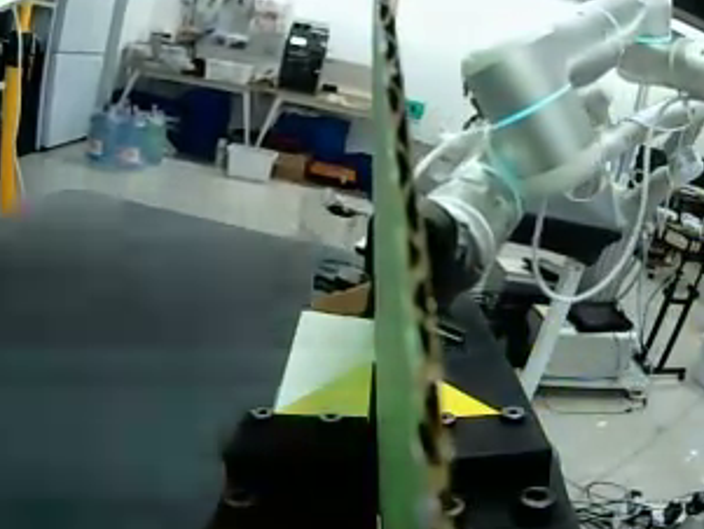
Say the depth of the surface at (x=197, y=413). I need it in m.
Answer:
0.36 m
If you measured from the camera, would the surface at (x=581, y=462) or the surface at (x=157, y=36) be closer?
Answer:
the surface at (x=581, y=462)
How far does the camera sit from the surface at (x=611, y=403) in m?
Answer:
1.82 m
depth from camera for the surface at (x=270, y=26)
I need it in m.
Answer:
4.46 m
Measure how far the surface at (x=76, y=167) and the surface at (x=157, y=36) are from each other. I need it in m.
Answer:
1.83 m
